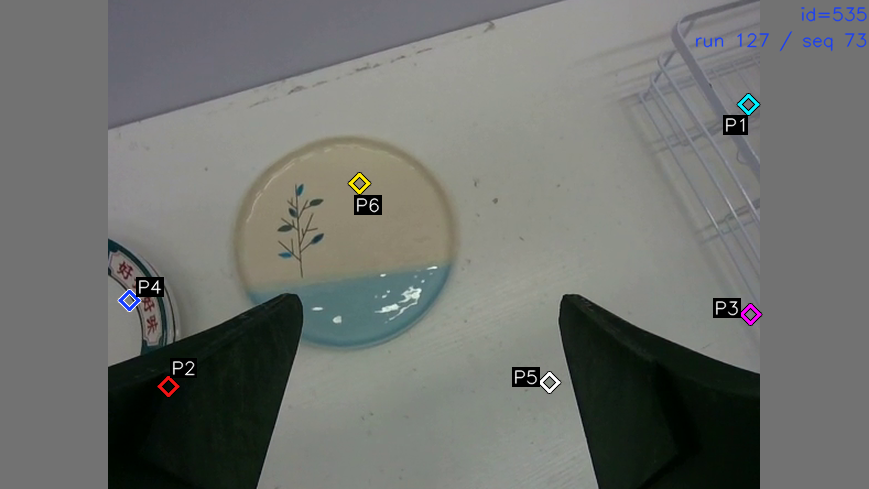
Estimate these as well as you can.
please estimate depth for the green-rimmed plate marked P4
Roughly 14.4 inches.
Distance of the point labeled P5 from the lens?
15.3 inches.
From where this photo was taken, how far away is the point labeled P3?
The camera is 16.6 inches from the point labeled P3.
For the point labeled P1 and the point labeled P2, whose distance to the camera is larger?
The point labeled P1 sits farther back.
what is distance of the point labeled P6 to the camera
Around 16.9 inches.
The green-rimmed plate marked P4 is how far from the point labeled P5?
Straight line: 14.7 inches.
